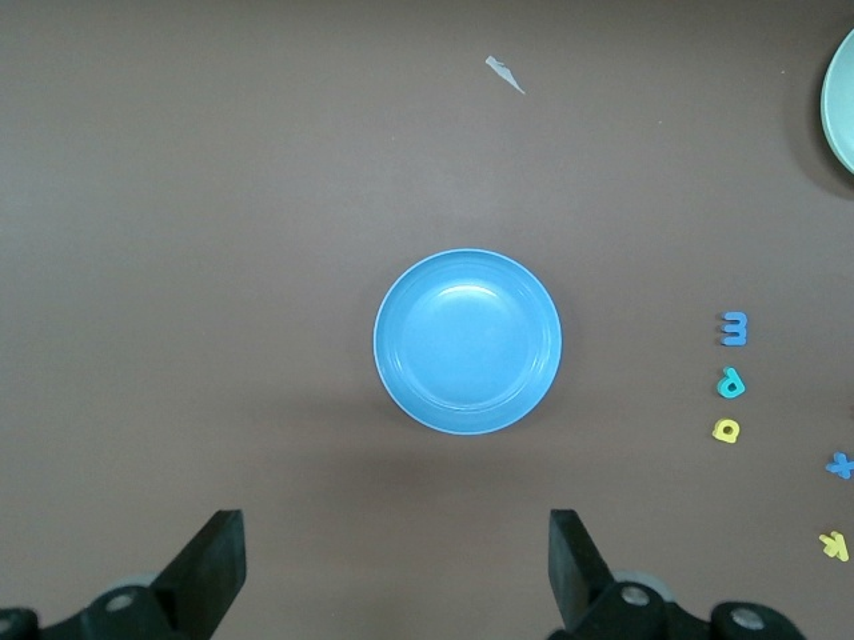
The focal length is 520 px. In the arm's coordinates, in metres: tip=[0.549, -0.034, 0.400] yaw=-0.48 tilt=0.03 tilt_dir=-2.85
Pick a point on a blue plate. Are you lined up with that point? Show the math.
Blue plate: at (467, 330)
Where the gripper would land: (429, 343)
Offset right in the image ≈ 0.041 m
Offset up in the image ≈ 0.015 m
Image right, in the arm's axes = (cos(yaw), sin(yaw)) = (cos(-0.48), sin(-0.48)) = (0.887, -0.462)
Image up, in the arm's axes = (-sin(yaw), cos(yaw)) = (0.462, 0.887)
Move = offset right × image right + offset up × image up = 0.041 × (0.887, -0.462) + 0.015 × (0.462, 0.887) = (0.043, -0.006) m
Target = tip + move = (0.549, -0.034) + (0.043, -0.006) = (0.592, -0.040) m
Length of the move = √(0.043² + (-0.006)²) = 0.043 m
Lined up (within 0.02 m)? 0.043 ≥ 0.02, so no
